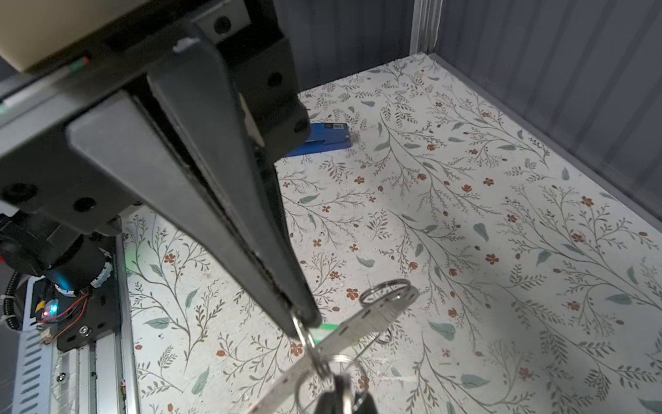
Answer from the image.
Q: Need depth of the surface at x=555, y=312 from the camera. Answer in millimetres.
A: 399mm
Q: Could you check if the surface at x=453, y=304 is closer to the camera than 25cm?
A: no
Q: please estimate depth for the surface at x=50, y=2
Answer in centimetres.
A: 9.9cm
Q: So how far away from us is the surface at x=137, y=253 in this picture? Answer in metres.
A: 0.509m
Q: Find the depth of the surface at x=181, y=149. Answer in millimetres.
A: 101mm
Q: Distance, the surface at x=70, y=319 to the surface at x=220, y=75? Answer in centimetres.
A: 48.5cm
